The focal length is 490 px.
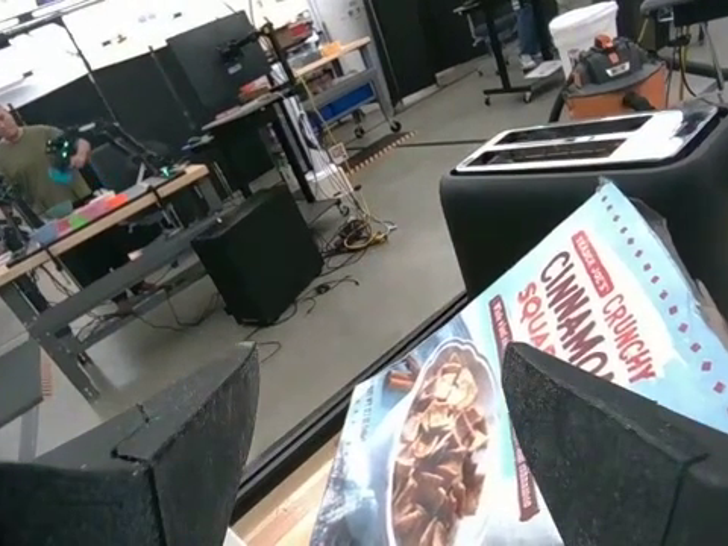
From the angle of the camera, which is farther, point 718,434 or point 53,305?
point 53,305

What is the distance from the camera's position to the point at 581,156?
0.390 meters

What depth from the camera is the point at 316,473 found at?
445 mm

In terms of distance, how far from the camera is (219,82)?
2.843 m

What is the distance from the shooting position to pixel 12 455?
234.1 cm

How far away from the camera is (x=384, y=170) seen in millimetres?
3978

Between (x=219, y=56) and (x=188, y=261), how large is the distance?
4.017ft

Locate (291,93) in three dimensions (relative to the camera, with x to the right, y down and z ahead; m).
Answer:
(-0.452, -1.121, 3.050)

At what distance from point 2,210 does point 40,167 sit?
0.425 metres

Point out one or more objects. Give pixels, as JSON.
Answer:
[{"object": "cereal box", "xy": [458, 417]}]

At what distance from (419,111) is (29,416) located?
4261 millimetres

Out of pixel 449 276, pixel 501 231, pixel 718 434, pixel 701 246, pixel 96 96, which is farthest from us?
pixel 96 96

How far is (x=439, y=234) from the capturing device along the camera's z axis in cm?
269.2

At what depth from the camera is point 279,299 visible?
2.562m

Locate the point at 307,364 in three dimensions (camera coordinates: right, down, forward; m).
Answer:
(-0.246, 0.394, 2.098)

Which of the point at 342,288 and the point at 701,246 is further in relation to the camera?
the point at 342,288

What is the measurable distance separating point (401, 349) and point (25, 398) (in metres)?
3.157

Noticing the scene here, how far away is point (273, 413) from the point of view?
1.906m
